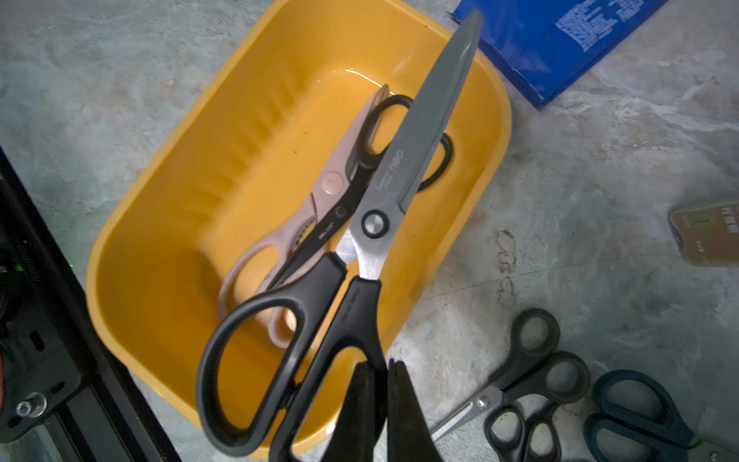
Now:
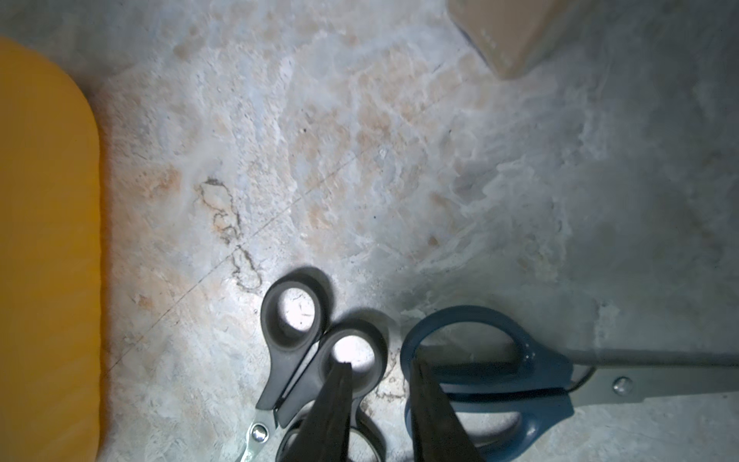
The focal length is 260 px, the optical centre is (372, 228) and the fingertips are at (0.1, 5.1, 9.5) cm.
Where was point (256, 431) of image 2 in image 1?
[481, 401]
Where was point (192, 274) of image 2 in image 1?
[469, 279]
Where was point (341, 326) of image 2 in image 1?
[565, 356]
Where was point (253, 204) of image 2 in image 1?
[527, 257]
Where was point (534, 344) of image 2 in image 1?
[675, 410]
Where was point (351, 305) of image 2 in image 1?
[566, 344]
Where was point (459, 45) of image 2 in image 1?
[668, 234]
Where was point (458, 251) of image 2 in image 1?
[638, 340]
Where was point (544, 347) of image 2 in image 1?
[678, 415]
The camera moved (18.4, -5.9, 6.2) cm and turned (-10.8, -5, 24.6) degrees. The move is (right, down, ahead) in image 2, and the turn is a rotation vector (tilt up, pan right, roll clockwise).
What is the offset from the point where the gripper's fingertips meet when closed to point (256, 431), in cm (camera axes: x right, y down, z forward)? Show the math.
Same point in image 1: (481, 401)
Lens distortion: small
Without the rotation = (481, 401) rotated by (10.8, 5, -24.6) degrees = (549, 284)
Shift in x = 549 - 256 = 293 px
Pixels from centre = 549 - 372 = 177 px
Depth = (focal length * move right - pixels from centre * move ahead) / shift = (260 * 18.4 - 177 * 6.2) / 293 = (4784 - 1097.4) / 293 = 3686.6 / 293 = 12.6 cm
Right of the camera ~ -5.6 cm
Down from the camera ~ 9.2 cm
Offset = (right, down, depth) - fingertips = (-5.6, 9.2, 12.6) - (0.1, 5.1, 9.5) = (-5.7, 4.1, 3.1) cm
Between the fingers? no
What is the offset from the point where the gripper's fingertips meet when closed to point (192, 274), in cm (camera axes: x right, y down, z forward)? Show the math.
Same point in image 1: (469, 279)
Lens distortion: small
Without the rotation = (469, 279) rotated by (10.8, 5, -24.6) degrees = (497, 181)
Shift in x = 497 - 192 = 305 px
Pixels from centre = 497 - 372 = 125 px
Depth = (focal length * move right - pixels from centre * move ahead) / shift = (260 * 18.4 - 125 * 6.2) / 305 = (4784 - 775) / 305 = 4009 / 305 = 13.1 cm
Right of the camera = (x - centre x) * depth / focal length = (192 - 372) * 13.1 / 260 = -9.1 cm
Down from the camera = (y - centre y) * depth / focal length = (274 - 228) * 13.1 / 260 = 2.3 cm
Offset = (right, down, depth) - fingertips = (-9.1, 2.3, 13.1) - (0.1, 5.1, 9.5) = (-9.2, -2.8, 3.6) cm
Between the fingers? no
